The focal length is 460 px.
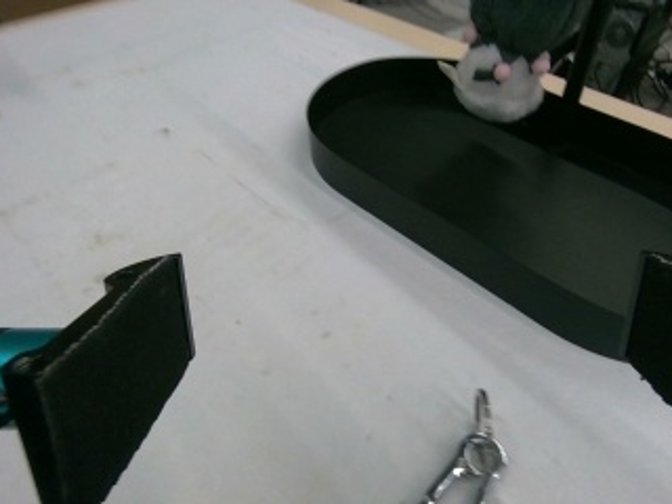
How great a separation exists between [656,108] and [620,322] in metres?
1.77

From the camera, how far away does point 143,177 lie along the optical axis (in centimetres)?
31.4

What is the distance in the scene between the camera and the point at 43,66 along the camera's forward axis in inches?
17.27

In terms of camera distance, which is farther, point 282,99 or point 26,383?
point 282,99

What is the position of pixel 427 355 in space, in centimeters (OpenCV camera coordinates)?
(4.3, 4.8, 21.0)

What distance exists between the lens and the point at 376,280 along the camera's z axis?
0.24 m

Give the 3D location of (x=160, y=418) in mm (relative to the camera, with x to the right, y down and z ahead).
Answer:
(-74, 71, 196)

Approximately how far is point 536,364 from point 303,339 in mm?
109

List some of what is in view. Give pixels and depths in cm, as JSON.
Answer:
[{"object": "tray", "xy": [498, 261], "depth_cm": 21.6}]

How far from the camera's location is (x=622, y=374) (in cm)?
19.8

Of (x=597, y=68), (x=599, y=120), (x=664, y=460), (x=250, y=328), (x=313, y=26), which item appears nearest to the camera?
(x=664, y=460)

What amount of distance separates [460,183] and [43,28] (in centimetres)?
49.0

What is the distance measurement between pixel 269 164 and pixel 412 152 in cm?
10.0

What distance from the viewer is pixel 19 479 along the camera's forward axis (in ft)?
0.60

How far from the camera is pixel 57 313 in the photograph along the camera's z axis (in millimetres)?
237

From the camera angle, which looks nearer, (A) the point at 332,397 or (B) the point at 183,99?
(A) the point at 332,397

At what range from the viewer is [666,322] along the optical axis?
7.7cm

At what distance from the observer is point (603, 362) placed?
20.3cm
